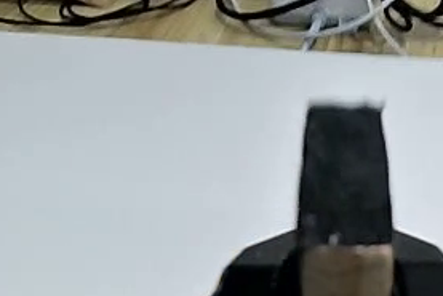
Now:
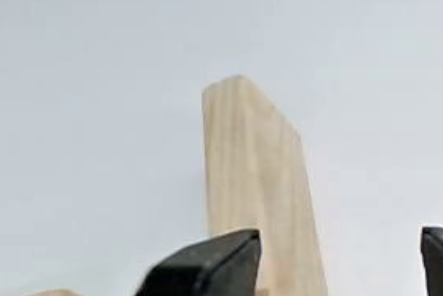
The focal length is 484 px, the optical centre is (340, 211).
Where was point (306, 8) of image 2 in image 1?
[416, 152]
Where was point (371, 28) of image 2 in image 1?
out of view
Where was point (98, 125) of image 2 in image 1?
[239, 202]
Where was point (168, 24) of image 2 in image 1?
hidden
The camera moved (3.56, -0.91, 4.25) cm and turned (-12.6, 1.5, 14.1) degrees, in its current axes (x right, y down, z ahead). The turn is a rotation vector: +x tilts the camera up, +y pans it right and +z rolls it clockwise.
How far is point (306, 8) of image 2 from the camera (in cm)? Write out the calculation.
Match in image 1: (416, 152)
Lens distortion: small
Without the rotation = (416, 152) rotated by (12.6, -1.5, -14.1) degrees = (376, 24)
Parallax in x = 376 - 306 = 70 px
Pixels from centre = 376 - 340 = 36 px
Depth = (focal length × move right - pixels from centre × move ahead) / parallax = (484 × 3.56 - 36 × 4.25) / 70 = (1723.04 - 153) / 70 = 1570.04 / 70 = 22.4 cm
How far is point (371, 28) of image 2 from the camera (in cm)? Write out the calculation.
Match in image 1: out of view, so can't triangulate
Estimated depth ≈ 21.5 cm
